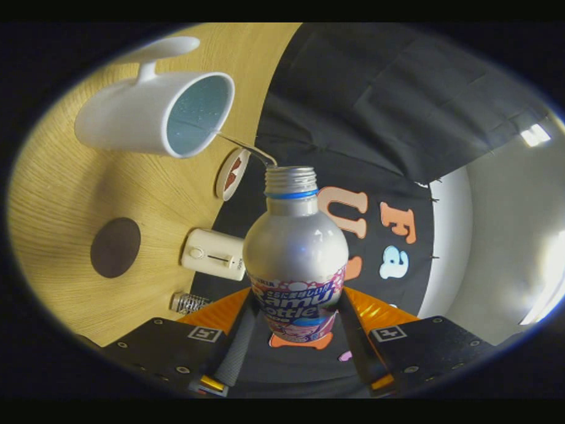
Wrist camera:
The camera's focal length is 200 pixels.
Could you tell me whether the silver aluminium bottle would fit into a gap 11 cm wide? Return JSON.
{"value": true}

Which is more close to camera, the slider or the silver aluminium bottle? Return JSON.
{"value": "silver aluminium bottle"}

